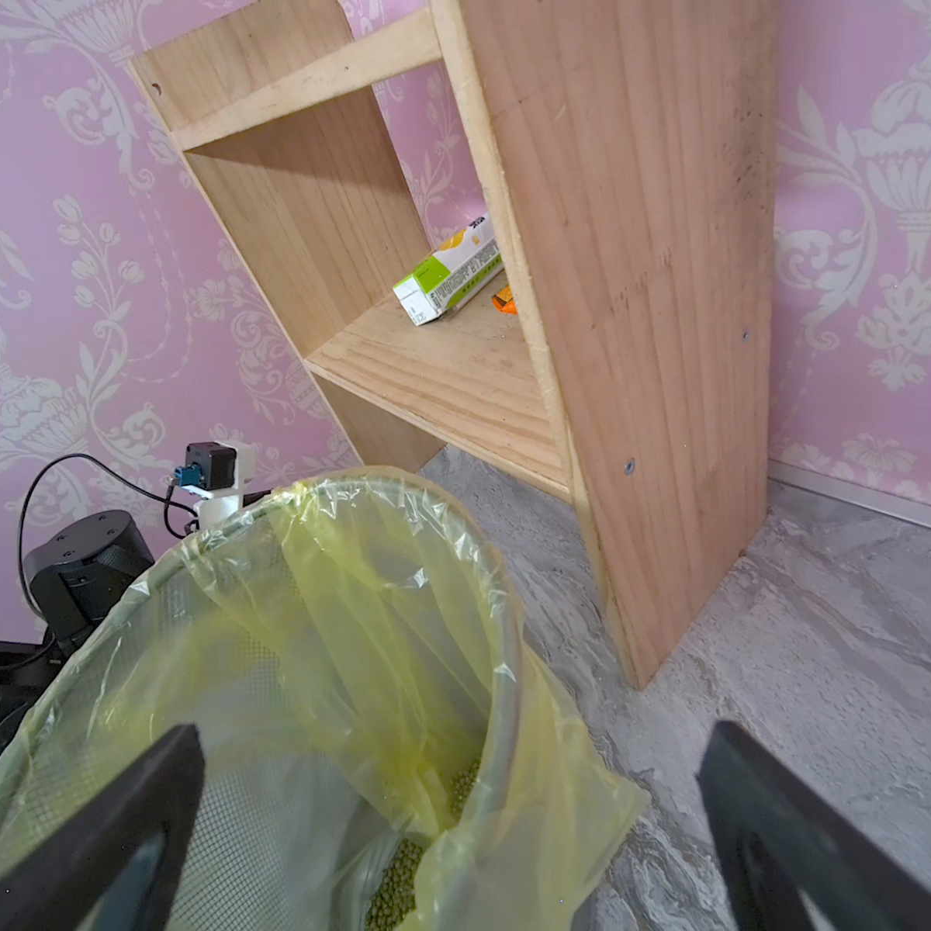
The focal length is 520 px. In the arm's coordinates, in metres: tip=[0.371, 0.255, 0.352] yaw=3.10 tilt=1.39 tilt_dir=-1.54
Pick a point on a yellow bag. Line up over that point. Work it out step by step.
Yellow bag: at (322, 631)
Going straight down, the gripper lands at: (551, 905)
Error right in the picture ≈ -0.135 m
Error up in the picture ≈ 0.152 m
Picture right, in the arm's axes = (cos(yaw), sin(yaw)) = (cos(3.10), sin(3.10)) = (-0.999, 0.042)
Picture up, in the arm's axes = (-sin(yaw), cos(yaw)) = (-0.042, -0.999)
Move = error right × picture right + error up × picture up = -0.135 × (-0.999, 0.042) + 0.152 × (-0.042, -0.999) = (0.128, -0.158) m
Goal = tip + move = (0.371, 0.255) + (0.128, -0.158) = (0.499, 0.097) m
Length of the move = √(0.128² + (-0.158)²) = 0.203 m
Lined up before the move (within 0.02 m)? 0.203 ≥ 0.02, so no
